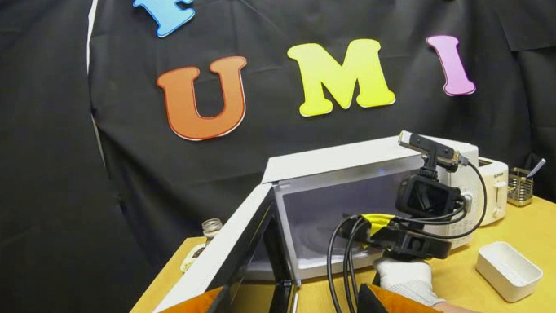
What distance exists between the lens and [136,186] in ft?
2.592

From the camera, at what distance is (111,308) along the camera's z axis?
0.580 metres

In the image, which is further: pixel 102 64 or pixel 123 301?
pixel 102 64

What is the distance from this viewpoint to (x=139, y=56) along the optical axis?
76.4 cm

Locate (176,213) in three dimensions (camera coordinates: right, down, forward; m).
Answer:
(-0.352, 0.213, 0.826)

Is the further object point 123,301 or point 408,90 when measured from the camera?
point 408,90

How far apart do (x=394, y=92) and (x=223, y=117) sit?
60.2cm

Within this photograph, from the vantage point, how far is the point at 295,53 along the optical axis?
2.713 feet

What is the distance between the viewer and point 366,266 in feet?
1.419

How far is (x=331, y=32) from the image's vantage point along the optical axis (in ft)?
2.697

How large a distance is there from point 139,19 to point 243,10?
39.9 centimetres

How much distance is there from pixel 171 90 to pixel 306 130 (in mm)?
479

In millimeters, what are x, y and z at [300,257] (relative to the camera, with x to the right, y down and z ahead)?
(41, 223, 467)

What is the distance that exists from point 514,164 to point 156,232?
1483mm

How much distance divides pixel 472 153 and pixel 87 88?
1.087m

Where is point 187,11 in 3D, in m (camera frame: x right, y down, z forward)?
(-0.344, -0.612, 0.782)

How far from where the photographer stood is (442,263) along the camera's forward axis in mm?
388

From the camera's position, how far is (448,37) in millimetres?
783

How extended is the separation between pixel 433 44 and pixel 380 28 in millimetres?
222

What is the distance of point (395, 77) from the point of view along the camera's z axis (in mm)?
837
